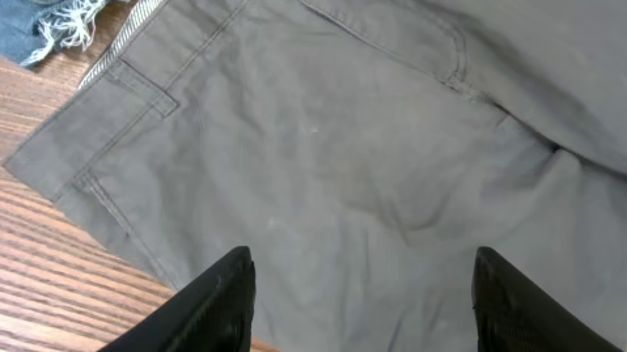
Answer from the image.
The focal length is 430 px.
Gust hitting the grey fabric at pixel (423, 92) on its centre-facing side: would it move left or right in the photo?
Right.
Of the two sideways gaps around the grey fabric at pixel (423, 92), is the gap to the left border the smaller one?
No.
